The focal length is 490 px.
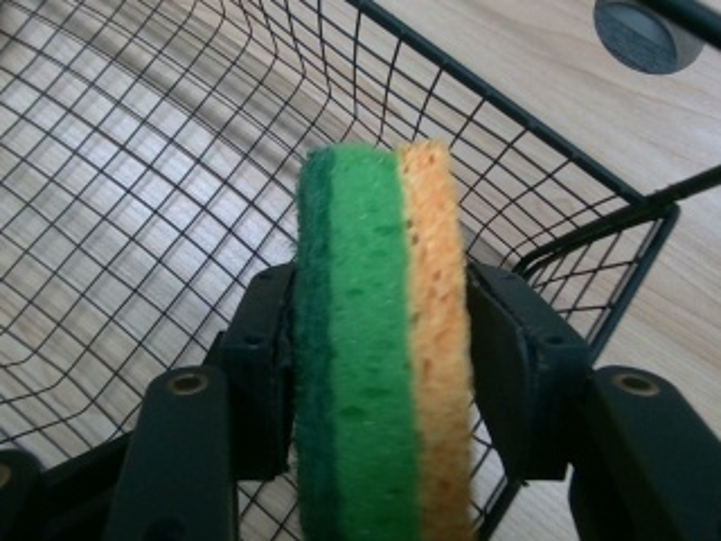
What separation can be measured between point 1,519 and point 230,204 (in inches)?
5.65

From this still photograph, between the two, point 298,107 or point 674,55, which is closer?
point 298,107

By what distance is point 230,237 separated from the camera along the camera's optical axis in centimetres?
17.9

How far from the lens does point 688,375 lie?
7.31 inches

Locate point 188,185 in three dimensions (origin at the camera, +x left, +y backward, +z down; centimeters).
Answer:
(6.5, -18.1, -3.2)

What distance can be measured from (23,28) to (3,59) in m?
0.01

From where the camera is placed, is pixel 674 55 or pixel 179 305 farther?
pixel 674 55

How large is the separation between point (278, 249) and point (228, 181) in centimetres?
3.2

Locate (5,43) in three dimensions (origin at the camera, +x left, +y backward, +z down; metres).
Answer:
(0.139, -0.185, -0.089)

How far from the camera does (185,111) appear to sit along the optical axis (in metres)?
0.19

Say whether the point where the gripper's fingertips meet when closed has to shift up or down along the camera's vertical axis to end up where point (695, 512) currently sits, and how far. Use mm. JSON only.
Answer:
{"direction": "down", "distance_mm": 17}

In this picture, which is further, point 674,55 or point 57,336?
point 674,55

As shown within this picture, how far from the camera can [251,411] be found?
0.07 metres

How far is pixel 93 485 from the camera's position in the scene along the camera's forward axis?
0.200ft

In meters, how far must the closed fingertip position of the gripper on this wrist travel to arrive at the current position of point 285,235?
0.08

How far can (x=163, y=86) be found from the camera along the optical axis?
0.615 feet

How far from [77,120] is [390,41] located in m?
0.13

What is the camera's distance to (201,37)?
19.3 centimetres

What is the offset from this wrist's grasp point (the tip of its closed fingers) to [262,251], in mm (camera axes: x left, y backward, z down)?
(41, -67, -13)

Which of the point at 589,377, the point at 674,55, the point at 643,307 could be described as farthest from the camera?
the point at 674,55

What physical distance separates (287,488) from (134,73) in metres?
0.17

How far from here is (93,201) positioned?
17.7 centimetres

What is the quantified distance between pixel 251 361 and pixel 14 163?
0.539 ft

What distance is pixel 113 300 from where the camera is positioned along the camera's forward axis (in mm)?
171

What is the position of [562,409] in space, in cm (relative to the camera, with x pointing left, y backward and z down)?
(-2.9, -7.2, 2.0)

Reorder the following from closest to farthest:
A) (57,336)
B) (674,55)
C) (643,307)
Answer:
(57,336)
(643,307)
(674,55)

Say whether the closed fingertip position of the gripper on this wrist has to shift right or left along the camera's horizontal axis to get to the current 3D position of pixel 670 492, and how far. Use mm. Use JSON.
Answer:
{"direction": "right", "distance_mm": 27}
